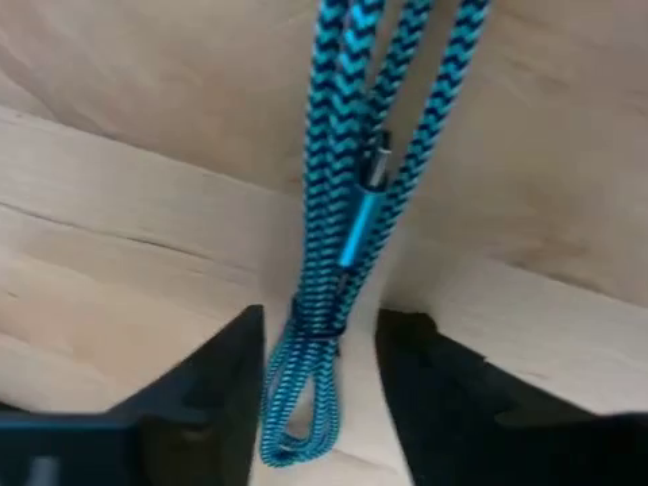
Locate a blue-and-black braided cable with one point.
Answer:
(346, 203)

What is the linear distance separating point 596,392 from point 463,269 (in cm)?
4.0

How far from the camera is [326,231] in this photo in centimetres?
7.1

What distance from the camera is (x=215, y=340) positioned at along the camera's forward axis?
0.258 feet

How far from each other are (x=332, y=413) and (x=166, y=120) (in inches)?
2.69

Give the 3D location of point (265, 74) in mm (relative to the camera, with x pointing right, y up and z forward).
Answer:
(-8, 22, 57)

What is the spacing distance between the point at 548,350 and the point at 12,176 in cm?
10.2

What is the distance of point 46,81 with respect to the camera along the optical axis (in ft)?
0.208

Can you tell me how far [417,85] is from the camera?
0.063m

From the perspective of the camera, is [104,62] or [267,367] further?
[267,367]

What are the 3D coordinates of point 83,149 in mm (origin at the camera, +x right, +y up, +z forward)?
(-40, 15, 68)

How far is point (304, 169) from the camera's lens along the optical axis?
0.214 feet

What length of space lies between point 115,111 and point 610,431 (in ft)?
0.237

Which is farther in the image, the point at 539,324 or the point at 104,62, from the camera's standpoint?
the point at 539,324

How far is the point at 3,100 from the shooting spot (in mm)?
66

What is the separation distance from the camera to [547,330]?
0.080 meters

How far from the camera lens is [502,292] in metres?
0.076
